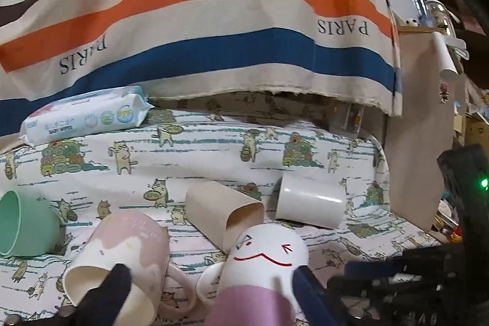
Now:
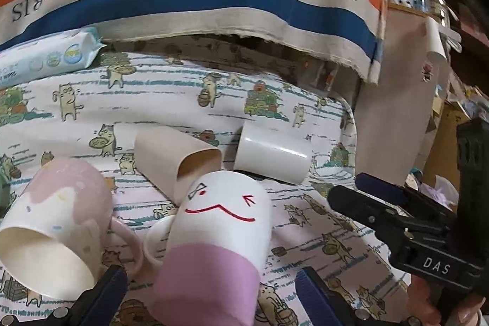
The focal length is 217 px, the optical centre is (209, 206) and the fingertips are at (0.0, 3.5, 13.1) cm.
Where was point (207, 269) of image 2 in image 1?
[251, 306]
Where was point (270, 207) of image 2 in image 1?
[305, 253]
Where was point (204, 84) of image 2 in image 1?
[245, 140]
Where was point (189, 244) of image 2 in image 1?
[236, 286]
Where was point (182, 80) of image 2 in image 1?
[225, 138]
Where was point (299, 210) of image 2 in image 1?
[335, 252]
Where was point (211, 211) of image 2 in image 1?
[255, 259]
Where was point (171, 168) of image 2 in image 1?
[220, 221]
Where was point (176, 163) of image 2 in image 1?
[225, 217]
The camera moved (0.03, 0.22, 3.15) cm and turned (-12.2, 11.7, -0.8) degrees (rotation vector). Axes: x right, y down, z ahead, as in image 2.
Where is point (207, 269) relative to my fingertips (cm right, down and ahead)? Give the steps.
Match in image 1: (251, 306)
Lens distortion: too large to triangulate
Depth ≈ 11.0 cm
Right of the camera = (x − centre x) × depth ÷ focal length = (207 − 209) × 11.0 ÷ 217 = -0.1 cm
Down from the camera = (y − centre y) × depth ÷ focal length = (269 − 206) × 11.0 ÷ 217 = 3.2 cm
From the fingertips = (right, down, depth) − fingertips = (-0.1, 3.2, 11.0) − (0.0, 3.5, 13.1) = (-0.1, -0.3, -2.1) cm
If I closed now, would that point be between the fingertips? yes
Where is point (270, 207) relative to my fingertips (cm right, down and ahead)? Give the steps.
Match in image 1: (305, 253)
Lens distortion: too large to triangulate
Depth ≈ 16.3 cm
Right of the camera = (x − centre x) × depth ÷ focal length = (270 − 209) × 16.3 ÷ 217 = 4.6 cm
Down from the camera = (y − centre y) × depth ÷ focal length = (207 − 206) × 16.3 ÷ 217 = 0.1 cm
From the fingertips = (right, down, depth) − fingertips = (4.6, 0.1, 16.3) − (0.0, 3.5, 13.1) = (4.6, -3.4, 3.2) cm
If I closed now, would that point be between the fingertips? no
